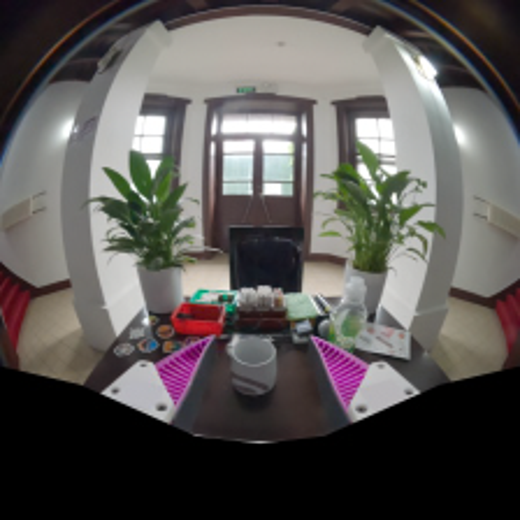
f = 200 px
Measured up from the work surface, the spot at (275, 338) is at 0mm.
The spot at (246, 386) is 28mm above the work surface.
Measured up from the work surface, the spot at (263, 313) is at 28mm.
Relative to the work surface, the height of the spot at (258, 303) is 51mm.
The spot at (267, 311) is 34mm above the work surface.
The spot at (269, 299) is 66mm above the work surface.
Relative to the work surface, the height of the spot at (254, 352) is 59mm.
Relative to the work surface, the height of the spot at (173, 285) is 91mm.
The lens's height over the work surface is 361mm.
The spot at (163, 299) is 48mm above the work surface.
